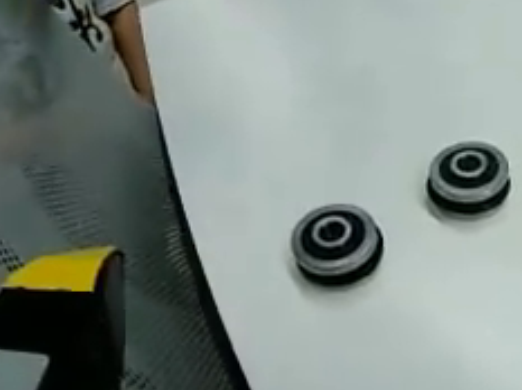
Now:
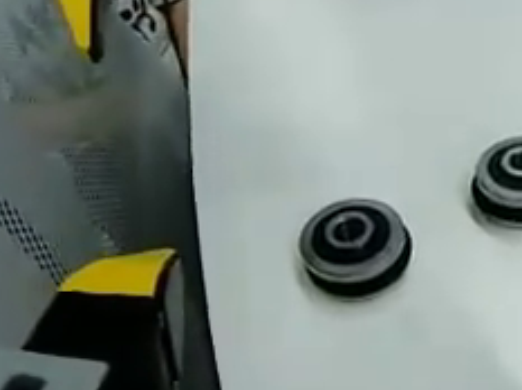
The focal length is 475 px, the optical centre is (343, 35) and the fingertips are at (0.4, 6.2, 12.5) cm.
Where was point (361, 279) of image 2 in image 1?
[346, 271]
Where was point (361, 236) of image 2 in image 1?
[342, 236]
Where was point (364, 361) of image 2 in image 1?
[358, 338]
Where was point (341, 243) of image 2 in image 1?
[326, 242]
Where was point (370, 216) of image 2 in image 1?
[348, 219]
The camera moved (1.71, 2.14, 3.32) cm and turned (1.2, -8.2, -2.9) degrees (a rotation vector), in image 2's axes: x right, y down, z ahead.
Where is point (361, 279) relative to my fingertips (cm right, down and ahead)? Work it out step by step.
In image 1: (346, 271)
Lens distortion: significant, but it mostly cancels in the depth
Corrected for the turn = (346, 271) rotated by (-1.2, 8.2, 2.9) degrees = (402, 287)
Shift in x = 402 − 361 = 41 px
Pixels from centre = 402 − 343 = 59 px
Depth = (focal length × move right − pixels from centre × move ahead) / shift = (475 × 1.71 − 59 × 3.32) / 41 = (812.25 − 195.88) / 41 = 616.37 / 41 = 15.0 cm
Right of the camera ≈ 0.6 cm
Down from the camera ≈ 8.5 cm
From the fingertips = (right, down, depth) − fingertips = (0.6, 8.5, 15.0) − (0.4, 6.2, 12.5) = (0.2, 2.3, 2.5) cm
If I closed now, would that point be between the fingertips? no
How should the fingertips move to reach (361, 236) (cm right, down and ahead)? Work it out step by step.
In image 1: (342, 236)
Lens distortion: significant, but it mostly cancels in the depth
Corrected for the turn = (342, 236) rotated by (-1.2, 8.2, 2.9) degrees = (400, 251)
Shift in x = 400 − 361 = 39 px
Pixels from centre = 400 − 343 = 57 px
Depth = (focal length × move right − pixels from centre × move ahead) / shift = (475 × 1.71 − 57 × 3.32) / 39 = (812.25 − 189.24) / 39 = 623.01 / 39 = 16.0 cm
Right of the camera ≈ 0.7 cm
Down from the camera ≈ 7.2 cm
From the fingertips = (right, down, depth) − fingertips = (0.7, 7.2, 16.0) − (0.4, 6.2, 12.5) = (0.3, 1.0, 3.5) cm
If I closed now, would that point be between the fingertips? no
